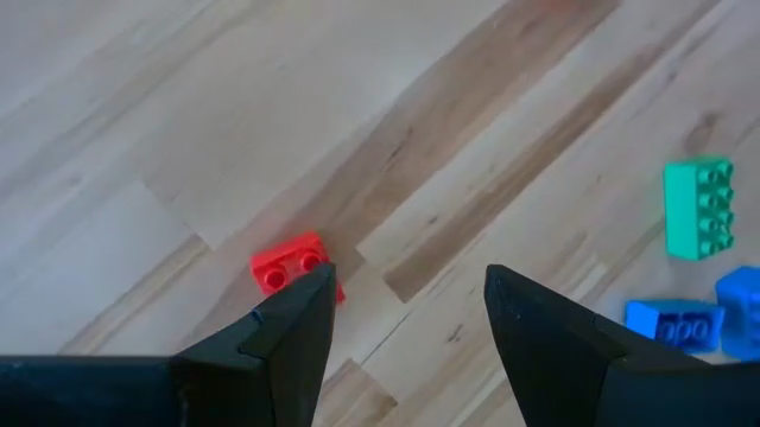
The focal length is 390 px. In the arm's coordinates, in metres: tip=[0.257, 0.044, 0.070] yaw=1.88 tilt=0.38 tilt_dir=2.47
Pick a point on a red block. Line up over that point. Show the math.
Red block: at (283, 262)
Where the gripper would land: (349, 232)
Offset right in the picture ≈ -0.033 m
Offset up in the picture ≈ -0.007 m
Picture right, in the arm's axes = (cos(yaw), sin(yaw)) = (cos(1.88), sin(1.88)) = (-0.304, 0.953)
Picture up, in the arm's axes = (-sin(yaw), cos(yaw)) = (-0.953, -0.304)
Move = offset right * picture right + offset up * picture up = -0.033 * (-0.304, 0.953) + (-0.007) * (-0.953, -0.304) = (0.017, -0.029) m
Goal = tip + move = (0.257, 0.044) + (0.017, -0.029) = (0.274, 0.015) m
Length of the move = sqrt(0.017^2 + (-0.029)^2) = 0.034 m
Lined up already (within 0.02 m)? 0.034 >= 0.02, so no
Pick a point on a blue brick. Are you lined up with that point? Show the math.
Blue brick: at (682, 322)
Where the gripper would land: (349, 232)
Offset right in the picture ≈ 0.220 m
Offset up in the picture ≈ -0.071 m
Picture right, in the arm's axes = (cos(yaw), sin(yaw)) = (cos(1.88), sin(1.88)) = (-0.304, 0.953)
Picture up, in the arm's axes = (-sin(yaw), cos(yaw)) = (-0.953, -0.304)
Move = offset right * picture right + offset up * picture up = 0.220 * (-0.304, 0.953) + (-0.071) * (-0.953, -0.304) = (0.001, 0.231) m
Goal = tip + move = (0.257, 0.044) + (0.001, 0.231) = (0.258, 0.275) m
Length of the move = sqrt(0.001^2 + 0.231^2) = 0.231 m
Lined up (within 0.02 m)? 0.231 >= 0.02, so no
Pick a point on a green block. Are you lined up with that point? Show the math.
Green block: at (697, 190)
Where the gripper would land: (349, 232)
Offset right in the picture ≈ 0.217 m
Offset up in the picture ≈ 0.017 m
Picture right, in the arm's axes = (cos(yaw), sin(yaw)) = (cos(1.88), sin(1.88)) = (-0.304, 0.953)
Picture up, in the arm's axes = (-sin(yaw), cos(yaw)) = (-0.953, -0.304)
Move = offset right * picture right + offset up * picture up = 0.217 * (-0.304, 0.953) + 0.017 * (-0.953, -0.304) = (-0.082, 0.202) m
Goal = tip + move = (0.257, 0.044) + (-0.082, 0.202) = (0.175, 0.246) m
Length of the move = sqrt((-0.082)^2 + 0.202^2) = 0.218 m
Lined up (within 0.02 m)? 0.218 >= 0.02, so no
